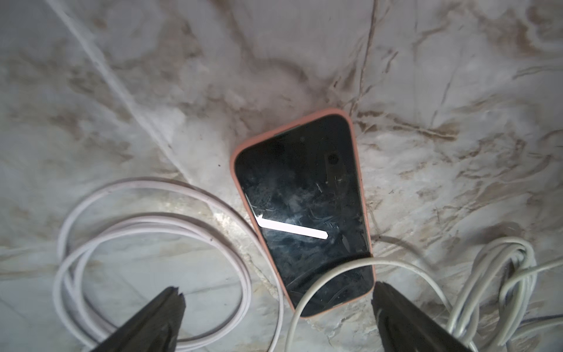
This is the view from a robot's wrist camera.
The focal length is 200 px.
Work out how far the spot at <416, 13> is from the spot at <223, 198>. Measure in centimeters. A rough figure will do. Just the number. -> 15
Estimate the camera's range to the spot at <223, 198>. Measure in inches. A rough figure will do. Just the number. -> 5
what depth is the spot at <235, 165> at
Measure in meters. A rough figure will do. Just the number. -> 0.11
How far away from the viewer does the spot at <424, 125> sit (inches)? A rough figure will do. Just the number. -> 5
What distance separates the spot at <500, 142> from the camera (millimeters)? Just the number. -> 145
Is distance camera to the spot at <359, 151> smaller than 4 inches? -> No.
